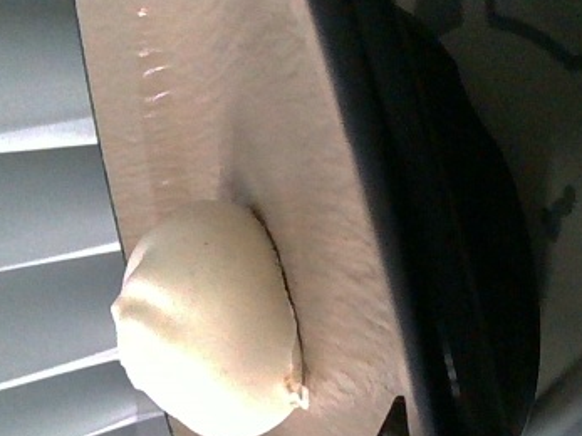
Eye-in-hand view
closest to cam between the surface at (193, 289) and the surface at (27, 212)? the surface at (193, 289)
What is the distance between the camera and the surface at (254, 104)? around 16.9 centimetres
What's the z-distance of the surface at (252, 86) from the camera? around 16.7 centimetres
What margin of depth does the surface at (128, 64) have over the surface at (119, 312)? around 6.5 centimetres
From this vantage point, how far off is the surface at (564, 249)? around 10.7 centimetres
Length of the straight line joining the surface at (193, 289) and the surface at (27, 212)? around 37.9 centimetres
